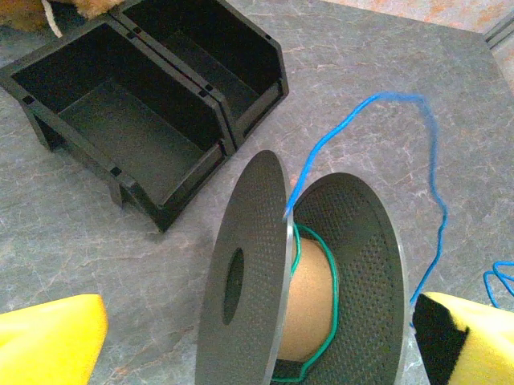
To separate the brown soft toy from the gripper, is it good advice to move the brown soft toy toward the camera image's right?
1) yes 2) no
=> 2
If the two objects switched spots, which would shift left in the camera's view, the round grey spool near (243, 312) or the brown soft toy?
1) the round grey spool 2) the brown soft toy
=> 1
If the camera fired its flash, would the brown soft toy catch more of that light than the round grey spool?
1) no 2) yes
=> 1
